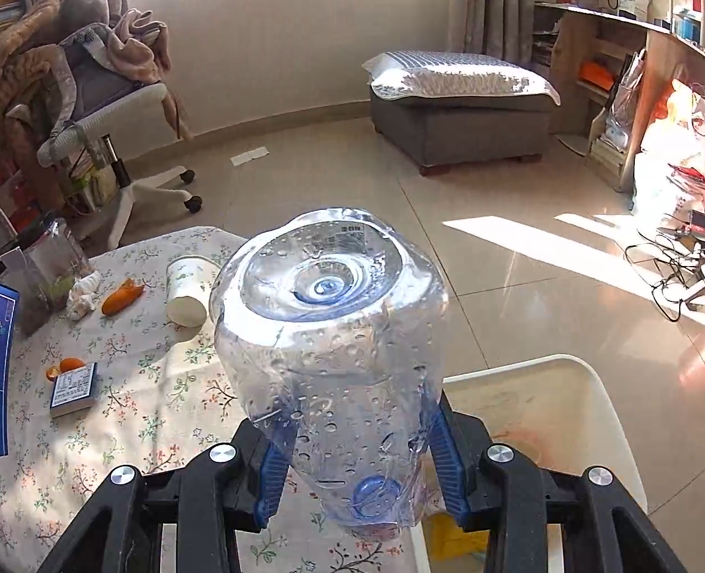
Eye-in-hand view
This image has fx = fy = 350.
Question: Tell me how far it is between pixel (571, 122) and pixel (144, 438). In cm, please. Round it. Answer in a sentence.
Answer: The real-world distance between pixel (571, 122) and pixel (144, 438) is approximately 203 cm.

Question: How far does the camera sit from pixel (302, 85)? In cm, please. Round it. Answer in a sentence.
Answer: The depth of pixel (302, 85) is 154 cm.

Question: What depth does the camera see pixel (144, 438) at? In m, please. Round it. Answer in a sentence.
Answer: The distance from the camera to pixel (144, 438) is 0.29 m.

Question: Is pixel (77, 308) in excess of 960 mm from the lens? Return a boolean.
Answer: false

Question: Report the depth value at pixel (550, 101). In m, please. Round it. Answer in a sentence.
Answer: The distance from the camera to pixel (550, 101) is 0.92 m.

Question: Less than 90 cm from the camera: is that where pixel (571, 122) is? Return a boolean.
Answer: false

